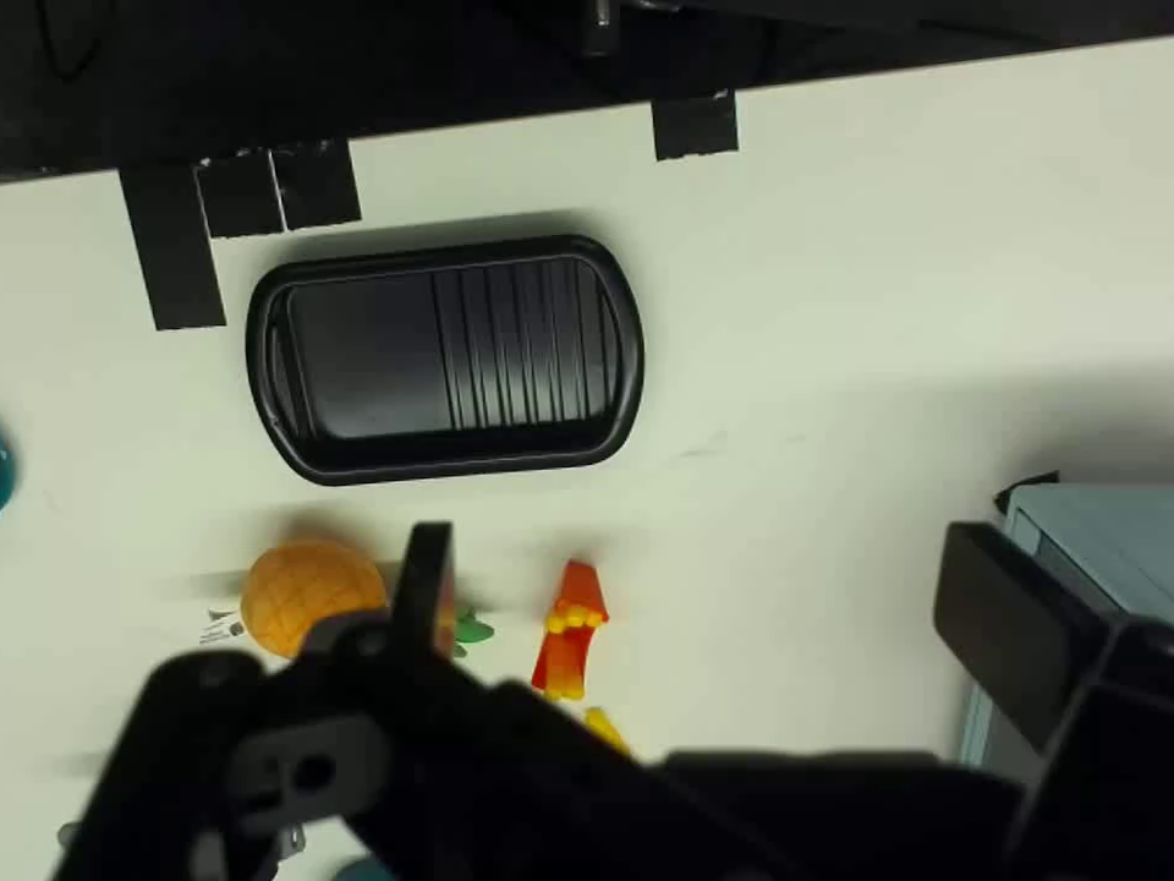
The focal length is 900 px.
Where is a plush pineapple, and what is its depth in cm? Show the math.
Position in the image: (310, 594)
Opposite edges: (242, 623), (367, 554)
Size in the image = sqrt((367 - 242)^2 + (623 - 554)^2) = 143 px
Real size ≈ 9.6 cm
Depth = focal length * real size / size in the image = 900 * 9.6 / 143 = 60.4 cm
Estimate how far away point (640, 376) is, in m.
0.583
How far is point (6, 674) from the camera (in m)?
0.733
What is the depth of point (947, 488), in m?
0.618
